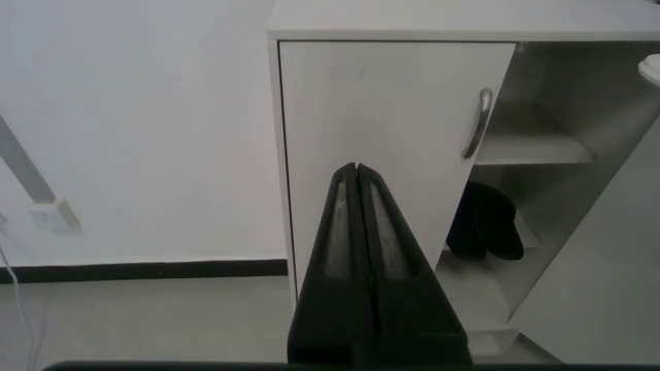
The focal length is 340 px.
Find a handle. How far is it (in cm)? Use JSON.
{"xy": [487, 93], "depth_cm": 37.0}
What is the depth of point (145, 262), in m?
0.942
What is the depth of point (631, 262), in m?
0.536
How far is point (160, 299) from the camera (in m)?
0.950
